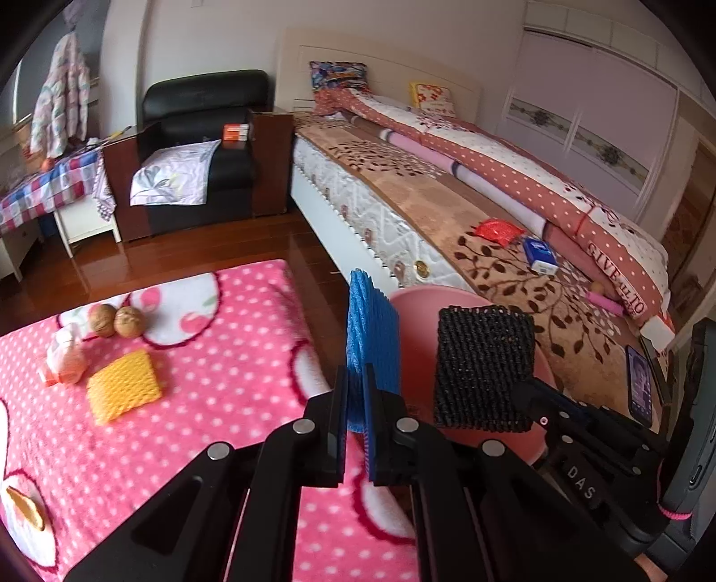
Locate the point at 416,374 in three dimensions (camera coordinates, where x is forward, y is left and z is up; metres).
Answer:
(0.379, -0.087, -0.101)

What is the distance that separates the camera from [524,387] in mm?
156

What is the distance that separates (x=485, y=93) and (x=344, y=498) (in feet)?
9.840

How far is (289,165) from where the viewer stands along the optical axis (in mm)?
1189

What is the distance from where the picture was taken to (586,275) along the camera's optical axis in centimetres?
44.0

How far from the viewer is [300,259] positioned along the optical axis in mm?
1146

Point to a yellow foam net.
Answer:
(123, 387)

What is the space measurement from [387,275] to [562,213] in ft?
1.495

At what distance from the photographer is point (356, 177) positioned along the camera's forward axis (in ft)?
2.350

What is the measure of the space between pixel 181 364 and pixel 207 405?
5.2 centimetres

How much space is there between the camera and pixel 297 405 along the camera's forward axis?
21.3cm

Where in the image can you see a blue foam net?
(372, 331)

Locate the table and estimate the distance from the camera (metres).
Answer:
[202, 403], 0.200 metres

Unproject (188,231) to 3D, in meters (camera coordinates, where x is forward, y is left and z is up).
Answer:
(1.159, 0.834, 0.362)

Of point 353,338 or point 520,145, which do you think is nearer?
point 353,338

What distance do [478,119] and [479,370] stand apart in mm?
2829

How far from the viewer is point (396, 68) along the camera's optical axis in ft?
4.626

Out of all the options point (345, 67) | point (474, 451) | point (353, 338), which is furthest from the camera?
point (345, 67)

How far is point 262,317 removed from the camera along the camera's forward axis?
27.0 cm

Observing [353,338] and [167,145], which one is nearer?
[353,338]
